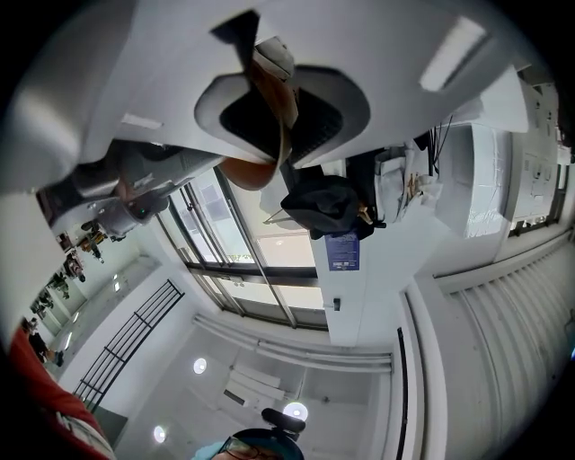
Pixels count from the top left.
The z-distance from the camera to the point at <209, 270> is 9.1 ft.
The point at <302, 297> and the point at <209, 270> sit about 7.2 ft from each other.
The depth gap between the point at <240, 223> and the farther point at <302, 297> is 2.0 ft.
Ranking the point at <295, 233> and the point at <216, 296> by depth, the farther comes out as the point at <216, 296>.
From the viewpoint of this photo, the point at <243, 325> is 11.6 ft away.
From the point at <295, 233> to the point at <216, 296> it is 12.5 ft.
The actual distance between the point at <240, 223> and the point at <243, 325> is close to 11.6 ft.
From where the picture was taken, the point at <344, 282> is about 4.6 ft away.
